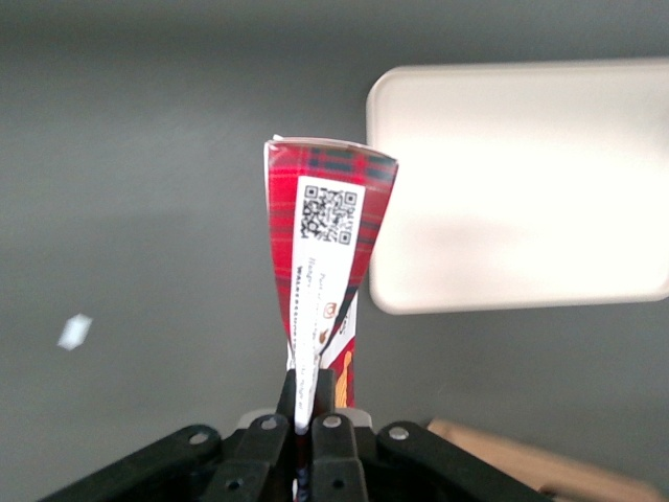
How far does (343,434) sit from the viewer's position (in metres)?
0.110

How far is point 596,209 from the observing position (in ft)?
1.524

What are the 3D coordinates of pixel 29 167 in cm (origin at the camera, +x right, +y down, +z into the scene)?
(-33.0, -9.5, 43.2)

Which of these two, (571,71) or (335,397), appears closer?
(335,397)

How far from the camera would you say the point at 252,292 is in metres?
0.475

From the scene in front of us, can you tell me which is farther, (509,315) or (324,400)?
(509,315)

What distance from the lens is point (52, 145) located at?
0.428 metres

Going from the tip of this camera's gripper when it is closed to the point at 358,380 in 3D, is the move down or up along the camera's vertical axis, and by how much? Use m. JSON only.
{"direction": "down", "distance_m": 0.101}

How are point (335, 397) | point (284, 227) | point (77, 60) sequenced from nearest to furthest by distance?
1. point (284, 227)
2. point (335, 397)
3. point (77, 60)

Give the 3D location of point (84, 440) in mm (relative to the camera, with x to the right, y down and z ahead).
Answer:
(-322, 234, 512)

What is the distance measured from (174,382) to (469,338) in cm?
36.8

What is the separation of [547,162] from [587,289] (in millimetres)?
164

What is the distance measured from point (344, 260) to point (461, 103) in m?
0.382

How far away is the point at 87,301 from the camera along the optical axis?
0.469 m

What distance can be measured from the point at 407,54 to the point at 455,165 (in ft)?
0.416

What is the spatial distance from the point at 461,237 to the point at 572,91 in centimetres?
19.4

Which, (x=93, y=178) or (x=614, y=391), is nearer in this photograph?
(x=93, y=178)

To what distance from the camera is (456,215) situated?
0.460 m

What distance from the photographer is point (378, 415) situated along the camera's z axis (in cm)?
51.8

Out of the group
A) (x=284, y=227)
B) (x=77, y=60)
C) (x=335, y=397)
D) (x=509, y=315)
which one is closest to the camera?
(x=284, y=227)

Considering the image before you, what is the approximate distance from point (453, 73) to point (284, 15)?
0.184 m

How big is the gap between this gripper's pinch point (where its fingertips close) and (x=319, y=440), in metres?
0.057

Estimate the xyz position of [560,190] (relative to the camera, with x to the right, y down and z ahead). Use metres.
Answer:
(0.253, -0.074, 0.458)

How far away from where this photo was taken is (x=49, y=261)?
457 mm

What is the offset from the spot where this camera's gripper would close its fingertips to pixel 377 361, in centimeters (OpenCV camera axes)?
(6.2, 7.7, 33.7)

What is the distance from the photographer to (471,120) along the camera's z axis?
1.434 ft

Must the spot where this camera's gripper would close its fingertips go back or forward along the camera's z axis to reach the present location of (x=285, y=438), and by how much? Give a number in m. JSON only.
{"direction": "back", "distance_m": 0.053}
